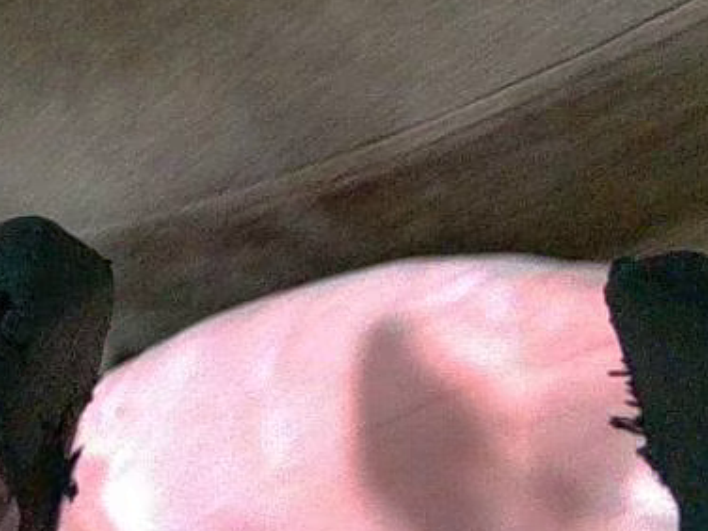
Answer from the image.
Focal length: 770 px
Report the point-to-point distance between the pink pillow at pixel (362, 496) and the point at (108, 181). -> They're about 106 millimetres apart.
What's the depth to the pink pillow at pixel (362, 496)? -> About 173 millimetres.
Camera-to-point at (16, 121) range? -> I'd say 199 millimetres.
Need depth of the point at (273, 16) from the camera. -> I'd estimate 185 millimetres.
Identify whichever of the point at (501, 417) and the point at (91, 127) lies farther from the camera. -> The point at (91, 127) is deeper.
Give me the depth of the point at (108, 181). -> 204 millimetres, roughly.
